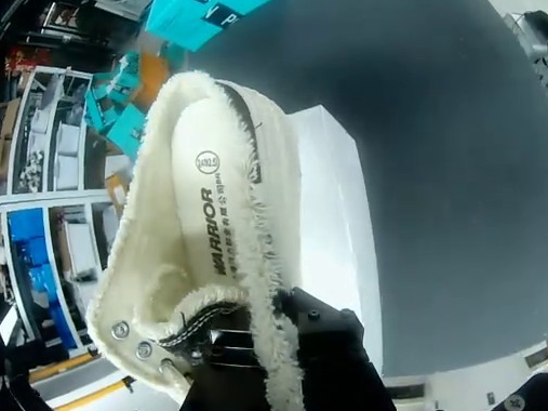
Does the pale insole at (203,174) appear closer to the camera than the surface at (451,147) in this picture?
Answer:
yes
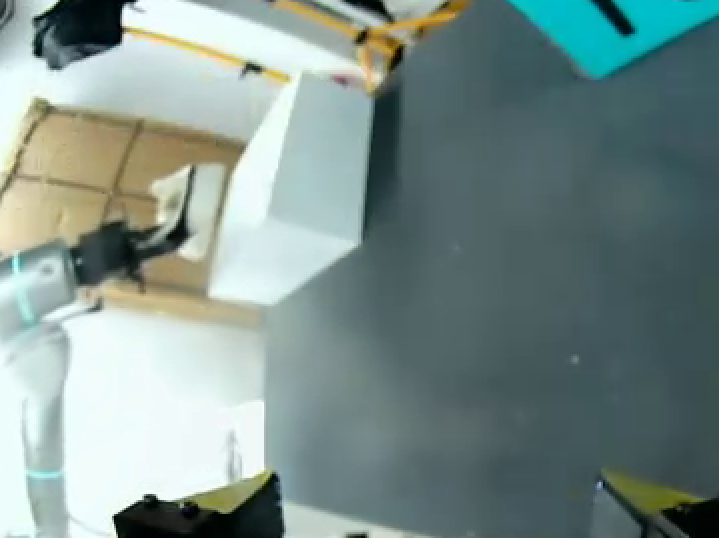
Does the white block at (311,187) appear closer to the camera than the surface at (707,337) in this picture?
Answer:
no
